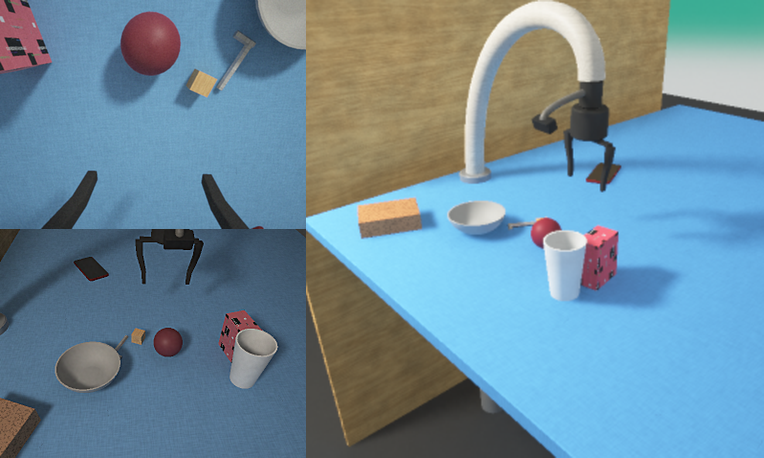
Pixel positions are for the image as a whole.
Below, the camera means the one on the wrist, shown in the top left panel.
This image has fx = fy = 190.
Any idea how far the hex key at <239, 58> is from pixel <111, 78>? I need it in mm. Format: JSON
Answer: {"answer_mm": 170}
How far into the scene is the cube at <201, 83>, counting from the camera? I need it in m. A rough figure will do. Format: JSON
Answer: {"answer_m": 0.24}
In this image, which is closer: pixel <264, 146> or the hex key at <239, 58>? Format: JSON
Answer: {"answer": "hex key at <239, 58>"}
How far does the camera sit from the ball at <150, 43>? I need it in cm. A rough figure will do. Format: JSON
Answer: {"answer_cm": 18}
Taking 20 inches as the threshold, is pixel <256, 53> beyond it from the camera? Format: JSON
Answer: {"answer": false}
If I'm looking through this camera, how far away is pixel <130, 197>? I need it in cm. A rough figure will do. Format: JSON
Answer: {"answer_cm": 33}
